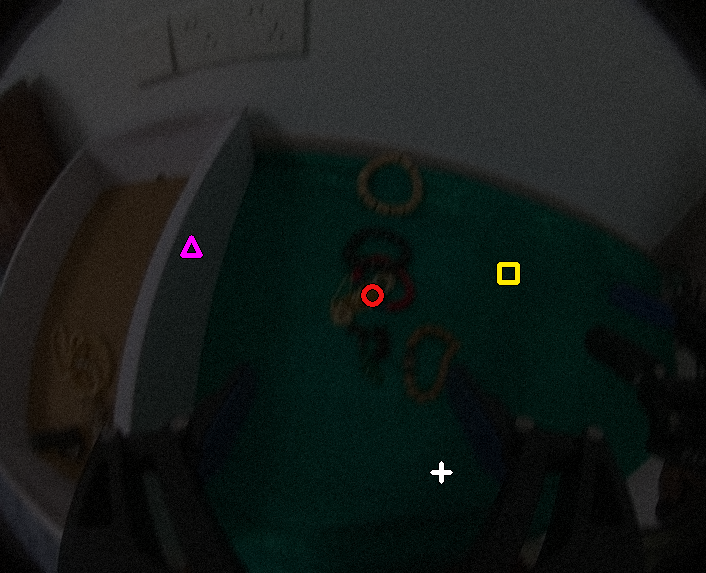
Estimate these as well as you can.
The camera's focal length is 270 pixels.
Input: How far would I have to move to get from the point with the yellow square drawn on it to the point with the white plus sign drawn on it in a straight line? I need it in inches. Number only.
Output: 10.1
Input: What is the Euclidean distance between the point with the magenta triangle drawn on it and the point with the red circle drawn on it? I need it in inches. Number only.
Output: 6.7
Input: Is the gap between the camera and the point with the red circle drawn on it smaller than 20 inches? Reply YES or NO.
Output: YES.
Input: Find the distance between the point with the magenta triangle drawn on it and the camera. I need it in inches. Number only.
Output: 7.9
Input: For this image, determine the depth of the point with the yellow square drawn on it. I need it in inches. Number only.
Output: 12.8
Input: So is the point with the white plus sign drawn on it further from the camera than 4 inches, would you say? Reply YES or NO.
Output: YES.
